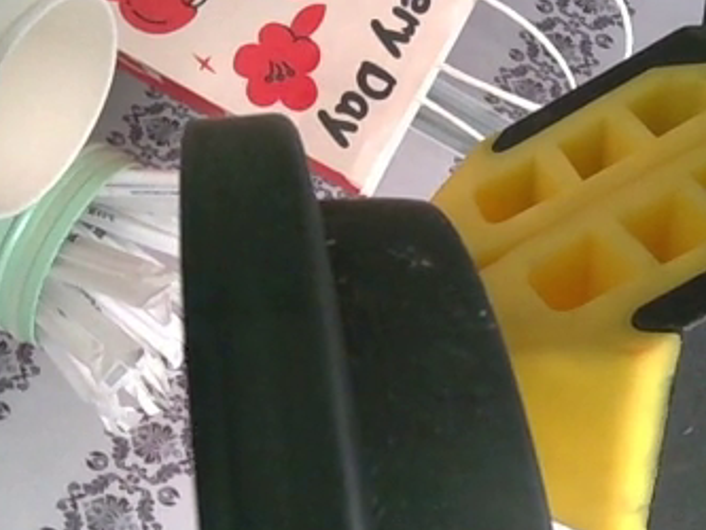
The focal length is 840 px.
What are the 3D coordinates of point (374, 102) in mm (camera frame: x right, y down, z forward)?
(11, -74, 391)

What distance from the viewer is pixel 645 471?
0.091 metres

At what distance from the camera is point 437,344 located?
0.064 metres

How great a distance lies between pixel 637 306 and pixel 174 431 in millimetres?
579

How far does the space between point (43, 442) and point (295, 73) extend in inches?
14.01

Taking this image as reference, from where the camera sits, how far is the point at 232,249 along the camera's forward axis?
64mm

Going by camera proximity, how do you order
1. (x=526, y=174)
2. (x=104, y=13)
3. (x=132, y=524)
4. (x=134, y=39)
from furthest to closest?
(x=132, y=524) > (x=134, y=39) > (x=104, y=13) > (x=526, y=174)

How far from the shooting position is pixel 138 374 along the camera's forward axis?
0.429 m

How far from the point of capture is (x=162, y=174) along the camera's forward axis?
425 mm

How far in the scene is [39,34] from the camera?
0.319 meters

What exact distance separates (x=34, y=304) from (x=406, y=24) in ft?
0.703

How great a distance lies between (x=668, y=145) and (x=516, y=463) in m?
0.058

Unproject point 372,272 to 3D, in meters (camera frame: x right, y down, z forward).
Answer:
(0.002, 0.001, 0.068)

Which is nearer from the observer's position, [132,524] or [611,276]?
[611,276]

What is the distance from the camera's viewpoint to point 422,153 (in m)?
0.795

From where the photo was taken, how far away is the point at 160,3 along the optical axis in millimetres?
391

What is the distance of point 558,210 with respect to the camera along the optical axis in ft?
0.335

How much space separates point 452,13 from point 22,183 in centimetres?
20.4

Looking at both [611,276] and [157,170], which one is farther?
[157,170]

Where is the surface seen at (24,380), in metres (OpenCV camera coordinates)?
(-0.234, 0.084, 0.621)

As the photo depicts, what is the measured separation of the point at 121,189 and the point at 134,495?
26.5 centimetres

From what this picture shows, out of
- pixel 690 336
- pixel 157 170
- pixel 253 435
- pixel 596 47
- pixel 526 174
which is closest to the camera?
pixel 253 435

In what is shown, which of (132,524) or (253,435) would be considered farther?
(132,524)
